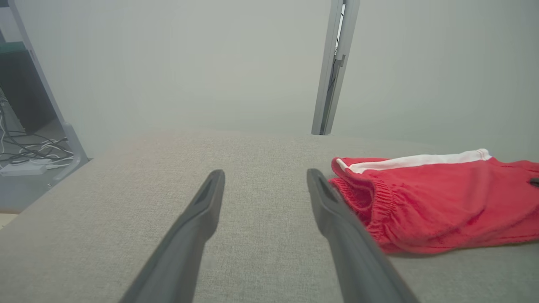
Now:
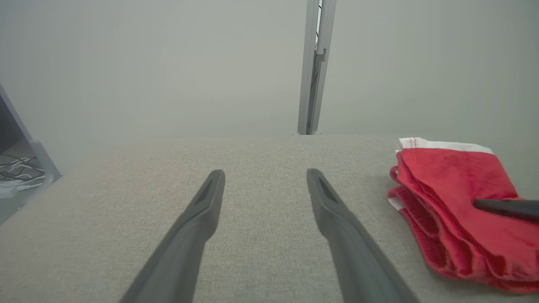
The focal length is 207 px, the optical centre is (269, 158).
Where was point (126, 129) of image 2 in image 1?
[151, 119]
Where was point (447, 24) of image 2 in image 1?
[467, 37]
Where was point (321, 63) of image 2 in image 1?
[340, 68]
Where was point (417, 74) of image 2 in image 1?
[433, 84]
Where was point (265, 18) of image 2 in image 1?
[289, 23]
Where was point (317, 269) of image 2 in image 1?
[322, 245]
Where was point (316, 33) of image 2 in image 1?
[337, 39]
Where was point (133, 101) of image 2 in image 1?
[160, 93]
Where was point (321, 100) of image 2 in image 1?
[336, 104]
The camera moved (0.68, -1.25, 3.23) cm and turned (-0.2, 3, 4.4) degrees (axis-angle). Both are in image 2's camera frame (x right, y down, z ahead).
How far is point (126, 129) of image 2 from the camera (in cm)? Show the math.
In image 1: (151, 119)
Lens distortion: small
With the camera's turn undone = (151, 119) rotated by (0.2, -3, -4.4) degrees = (133, 127)
Shift in x = 133 − 126 = 7 px, too small to triangulate
Depth ≈ 69.1 cm
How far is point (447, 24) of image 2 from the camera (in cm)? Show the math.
In image 1: (467, 37)
Lens distortion: too large to triangulate
Depth ≈ 53.8 cm
